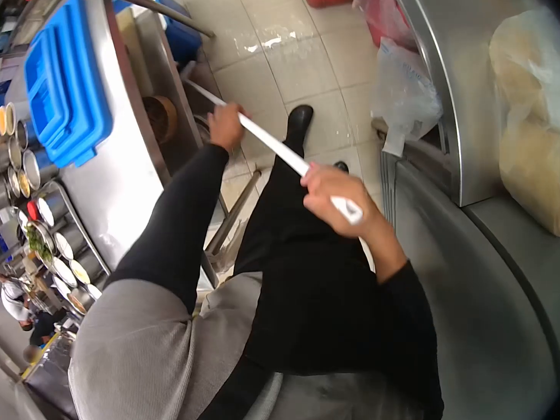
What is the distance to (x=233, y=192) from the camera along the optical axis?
135.6 cm

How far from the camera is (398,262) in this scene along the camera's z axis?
0.323 metres

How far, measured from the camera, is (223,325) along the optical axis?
0.182 metres

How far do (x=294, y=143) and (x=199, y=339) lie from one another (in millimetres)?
1081

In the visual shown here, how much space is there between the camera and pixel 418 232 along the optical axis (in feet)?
1.995

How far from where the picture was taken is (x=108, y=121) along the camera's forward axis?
0.363m

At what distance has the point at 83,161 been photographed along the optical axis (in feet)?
1.383

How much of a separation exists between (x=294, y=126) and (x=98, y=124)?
919 millimetres

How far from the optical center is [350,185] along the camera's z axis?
0.306 metres

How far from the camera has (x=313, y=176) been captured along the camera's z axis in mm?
333

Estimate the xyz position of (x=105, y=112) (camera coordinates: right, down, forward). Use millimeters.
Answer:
(-344, -200, 350)

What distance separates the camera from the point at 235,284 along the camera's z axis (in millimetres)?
305

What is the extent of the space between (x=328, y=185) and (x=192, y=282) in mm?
207

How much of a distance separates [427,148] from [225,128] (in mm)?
526

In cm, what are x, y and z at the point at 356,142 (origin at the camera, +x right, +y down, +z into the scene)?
(42.0, -35.6, 118.9)

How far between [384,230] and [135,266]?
32.8cm

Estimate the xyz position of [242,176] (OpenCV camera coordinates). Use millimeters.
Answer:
(-214, -192, 1340)
